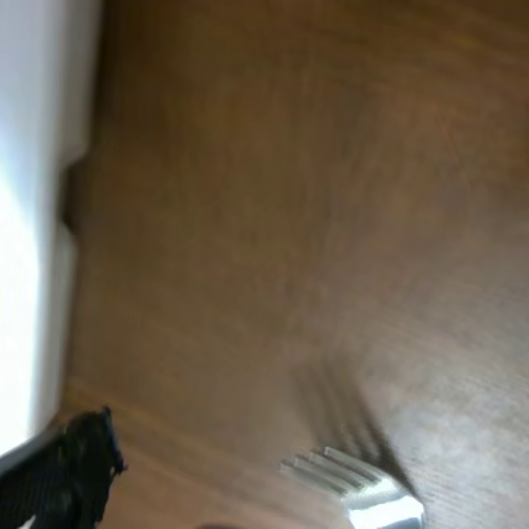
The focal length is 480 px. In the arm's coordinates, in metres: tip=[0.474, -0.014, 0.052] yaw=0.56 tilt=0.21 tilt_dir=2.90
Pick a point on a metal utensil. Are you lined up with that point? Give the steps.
Metal utensil: pixel (381, 504)
Where the gripper would land: (364, 323)
Gap right in the image ≈ 0.006 m
Gap up in the image ≈ -0.073 m
Image right, in the arm's axes = (cos(yaw), sin(yaw)) = (cos(0.56), sin(0.56)) = (0.847, 0.531)
Image up, in the arm's axes = (-sin(yaw), cos(yaw)) = (-0.531, 0.847)
Move = gap right × image right + gap up × image up = 0.006 × (0.847, 0.531) + (-0.073) × (-0.531, 0.847) = (0.044, -0.059) m
Goal = tip + move = (0.474, -0.014) + (0.044, -0.059) = (0.518, -0.073) m
Length of the move = √(0.044² + (-0.059)²) = 0.074 m
Lined up (within 0.02 m)? 0.074 ≥ 0.02, so no
